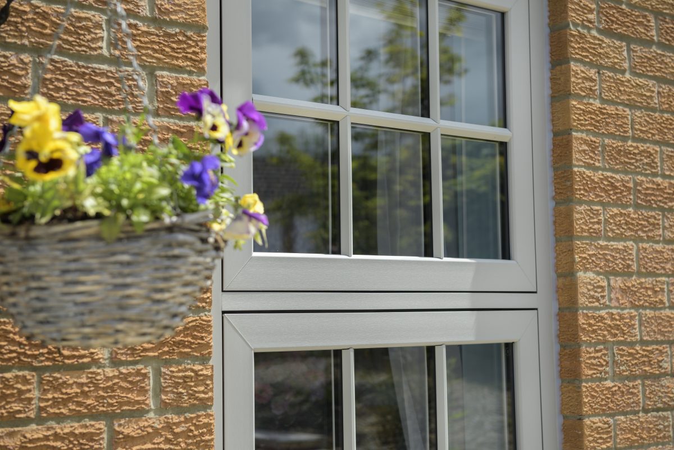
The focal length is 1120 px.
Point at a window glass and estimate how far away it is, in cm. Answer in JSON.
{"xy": [299, 184], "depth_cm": 208.2}
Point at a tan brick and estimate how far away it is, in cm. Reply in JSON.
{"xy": [95, 391], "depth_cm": 173.4}
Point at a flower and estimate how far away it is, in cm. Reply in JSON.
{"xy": [248, 129], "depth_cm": 143.4}
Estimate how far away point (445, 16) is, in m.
2.307
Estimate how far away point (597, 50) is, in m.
2.395
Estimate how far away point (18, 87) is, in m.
1.709
